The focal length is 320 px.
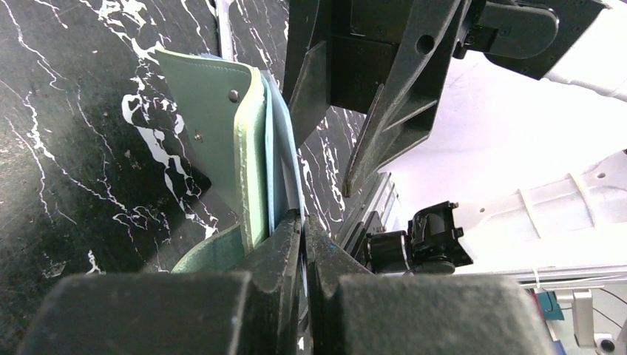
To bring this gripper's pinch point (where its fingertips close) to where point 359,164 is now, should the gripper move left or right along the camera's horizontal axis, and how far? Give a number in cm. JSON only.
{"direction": "right", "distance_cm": 2.8}

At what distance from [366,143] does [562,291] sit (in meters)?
0.776

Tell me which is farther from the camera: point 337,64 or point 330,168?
point 330,168

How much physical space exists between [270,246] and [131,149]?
0.144m

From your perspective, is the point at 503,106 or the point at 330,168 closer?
the point at 330,168

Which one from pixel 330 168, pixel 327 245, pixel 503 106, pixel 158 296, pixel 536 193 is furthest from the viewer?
pixel 503 106

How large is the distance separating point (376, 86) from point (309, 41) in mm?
56

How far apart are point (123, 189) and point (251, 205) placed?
0.110 metres

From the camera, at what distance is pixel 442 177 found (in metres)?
0.707

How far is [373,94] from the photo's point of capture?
209 mm

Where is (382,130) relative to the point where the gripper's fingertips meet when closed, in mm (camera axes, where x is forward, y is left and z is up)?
(15, -41, 43)

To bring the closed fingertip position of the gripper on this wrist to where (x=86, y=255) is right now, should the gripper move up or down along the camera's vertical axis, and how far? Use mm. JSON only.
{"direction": "down", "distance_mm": 20}

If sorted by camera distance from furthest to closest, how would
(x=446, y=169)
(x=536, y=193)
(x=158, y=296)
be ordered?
1. (x=446, y=169)
2. (x=536, y=193)
3. (x=158, y=296)

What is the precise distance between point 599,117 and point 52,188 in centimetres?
76.8

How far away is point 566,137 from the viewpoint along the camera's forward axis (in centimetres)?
59.0

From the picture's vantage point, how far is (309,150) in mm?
414

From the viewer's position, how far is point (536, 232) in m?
0.374

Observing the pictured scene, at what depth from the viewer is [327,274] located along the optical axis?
77 millimetres

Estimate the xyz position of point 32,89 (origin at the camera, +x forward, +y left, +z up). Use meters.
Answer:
(0.156, 0.136, 0.045)

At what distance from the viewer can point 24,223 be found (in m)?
0.142

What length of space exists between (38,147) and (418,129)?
205 mm

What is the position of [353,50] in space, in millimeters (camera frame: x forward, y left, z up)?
(196, -28, 80)

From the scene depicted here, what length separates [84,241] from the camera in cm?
16.1

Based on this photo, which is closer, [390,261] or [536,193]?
[536,193]

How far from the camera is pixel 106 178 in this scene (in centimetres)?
17.8

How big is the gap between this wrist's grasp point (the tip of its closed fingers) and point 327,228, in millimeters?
266

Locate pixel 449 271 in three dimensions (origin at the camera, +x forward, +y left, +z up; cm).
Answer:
(41.8, -18.7, -12.0)
